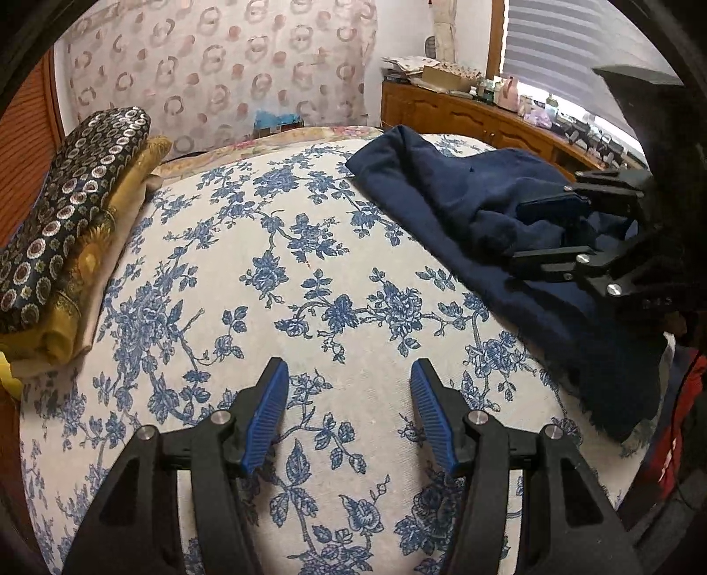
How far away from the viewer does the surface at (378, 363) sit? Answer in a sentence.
The z-distance from the camera to the surface at (378, 363) is 0.134 m.
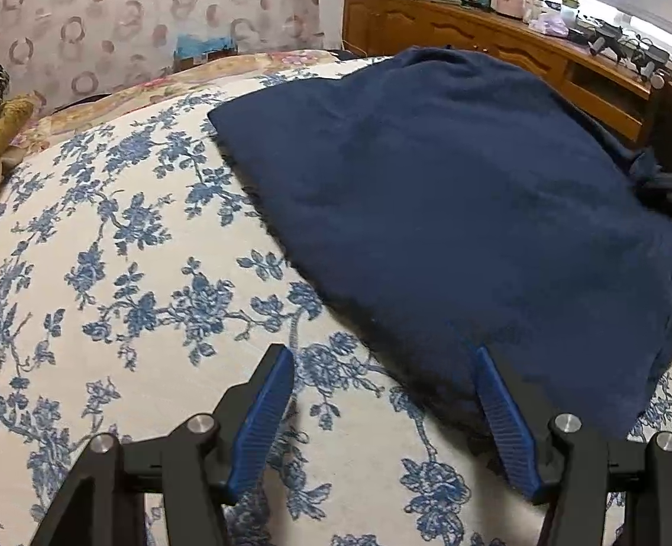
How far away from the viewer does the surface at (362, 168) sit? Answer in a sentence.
The z-distance from the camera to the surface at (362, 168) is 0.212 m.
